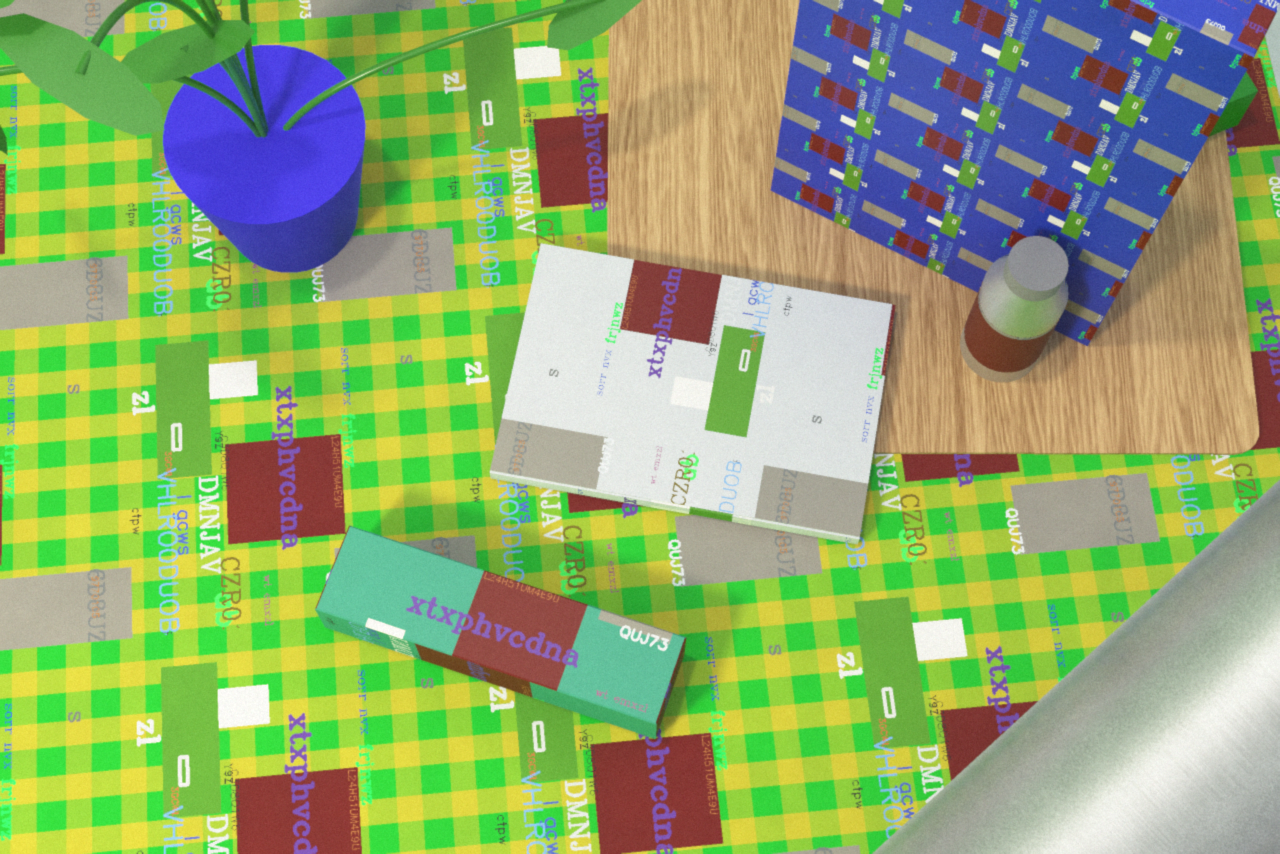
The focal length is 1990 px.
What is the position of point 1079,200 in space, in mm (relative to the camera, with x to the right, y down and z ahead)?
(213, -110, 965)

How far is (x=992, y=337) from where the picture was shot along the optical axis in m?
1.038

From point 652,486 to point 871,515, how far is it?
0.388 feet

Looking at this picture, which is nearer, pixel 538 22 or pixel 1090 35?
pixel 1090 35

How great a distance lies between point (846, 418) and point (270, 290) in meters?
0.325

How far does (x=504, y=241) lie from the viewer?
1.115m

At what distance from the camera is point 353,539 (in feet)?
3.329

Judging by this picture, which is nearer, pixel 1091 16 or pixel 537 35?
pixel 1091 16

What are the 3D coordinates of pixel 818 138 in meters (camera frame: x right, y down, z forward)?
(0.093, -0.151, 1.043)

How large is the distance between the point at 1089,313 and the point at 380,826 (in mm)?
456

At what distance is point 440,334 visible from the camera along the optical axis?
1.095m

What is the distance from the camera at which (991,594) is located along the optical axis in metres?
1.047

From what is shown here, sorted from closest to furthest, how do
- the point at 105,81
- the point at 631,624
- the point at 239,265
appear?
the point at 105,81 < the point at 631,624 < the point at 239,265

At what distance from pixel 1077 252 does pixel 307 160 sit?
396 mm

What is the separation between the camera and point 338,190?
1020mm

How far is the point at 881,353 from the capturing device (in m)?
1.079

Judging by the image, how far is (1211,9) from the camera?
0.810 meters
